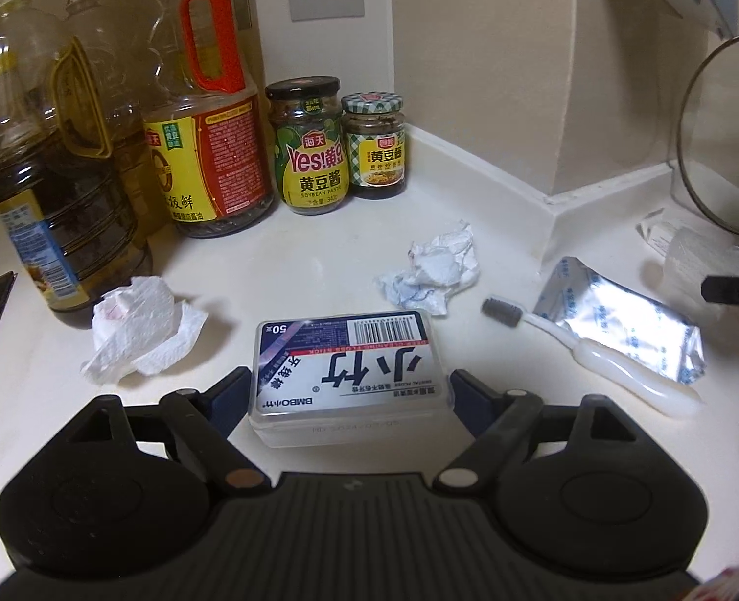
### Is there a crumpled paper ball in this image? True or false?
True.

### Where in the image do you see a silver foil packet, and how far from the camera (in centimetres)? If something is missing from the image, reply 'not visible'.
<621, 325>, 20 cm

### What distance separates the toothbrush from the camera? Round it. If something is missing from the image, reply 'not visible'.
20 cm.

